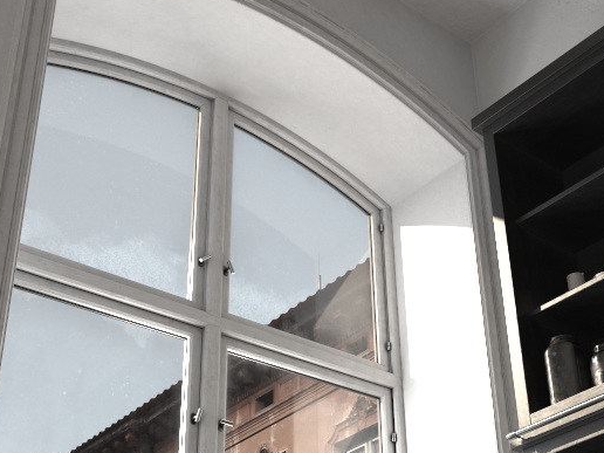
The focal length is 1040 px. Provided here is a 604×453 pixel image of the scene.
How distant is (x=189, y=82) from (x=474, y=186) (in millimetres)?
1215

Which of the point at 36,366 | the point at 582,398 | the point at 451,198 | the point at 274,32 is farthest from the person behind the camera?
the point at 451,198

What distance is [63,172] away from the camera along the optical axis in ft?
11.9

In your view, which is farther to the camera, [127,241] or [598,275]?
[127,241]

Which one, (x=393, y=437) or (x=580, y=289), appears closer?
(x=580, y=289)

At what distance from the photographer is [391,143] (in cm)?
435

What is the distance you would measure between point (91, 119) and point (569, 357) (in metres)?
1.88

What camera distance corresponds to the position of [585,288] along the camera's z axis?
3218 millimetres

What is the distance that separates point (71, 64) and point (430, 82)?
1.47 m

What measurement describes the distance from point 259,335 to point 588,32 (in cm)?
179

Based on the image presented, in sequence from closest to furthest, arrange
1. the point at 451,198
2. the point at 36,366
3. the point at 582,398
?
the point at 582,398
the point at 36,366
the point at 451,198

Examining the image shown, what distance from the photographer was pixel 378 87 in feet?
13.6

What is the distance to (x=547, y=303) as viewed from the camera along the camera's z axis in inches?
131

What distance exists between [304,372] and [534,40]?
5.70 ft

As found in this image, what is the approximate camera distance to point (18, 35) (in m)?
3.03

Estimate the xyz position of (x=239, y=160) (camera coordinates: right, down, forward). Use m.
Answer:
(-0.25, -0.26, 4.19)

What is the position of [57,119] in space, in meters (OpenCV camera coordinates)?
(-0.85, -0.37, 3.71)

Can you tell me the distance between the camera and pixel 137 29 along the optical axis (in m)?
3.87

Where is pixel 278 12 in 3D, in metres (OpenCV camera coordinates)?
(-0.09, -0.79, 3.90)

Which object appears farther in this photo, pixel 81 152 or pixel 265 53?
pixel 265 53

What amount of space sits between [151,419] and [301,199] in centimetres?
129

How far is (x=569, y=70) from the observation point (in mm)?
3537

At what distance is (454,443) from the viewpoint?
3.77 meters
